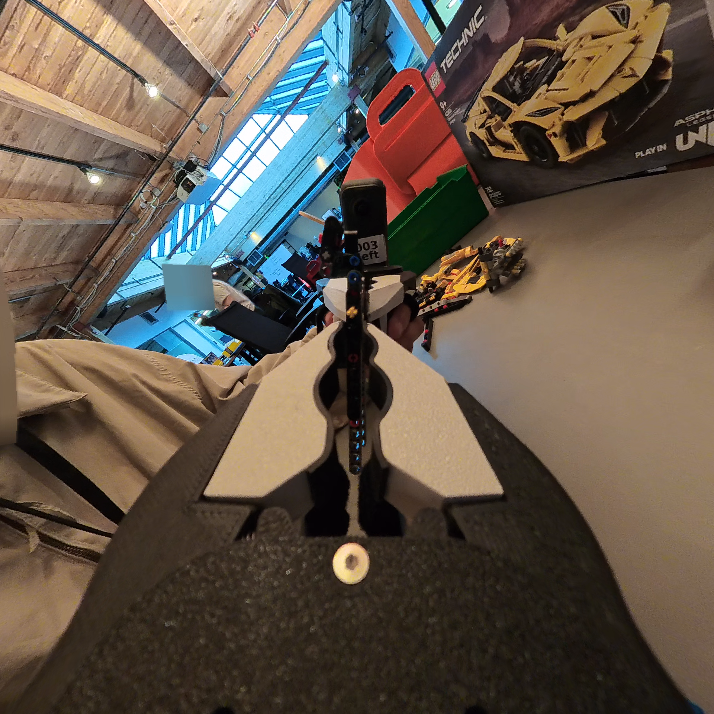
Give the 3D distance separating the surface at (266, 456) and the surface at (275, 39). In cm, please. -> 546.0 cm.
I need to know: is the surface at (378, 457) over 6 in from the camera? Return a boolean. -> False
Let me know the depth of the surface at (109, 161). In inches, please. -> 145.8 in.
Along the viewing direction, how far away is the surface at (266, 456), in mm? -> 72 mm.
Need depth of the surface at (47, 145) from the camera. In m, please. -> 2.980 m.
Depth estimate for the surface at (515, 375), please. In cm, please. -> 25.7 cm.
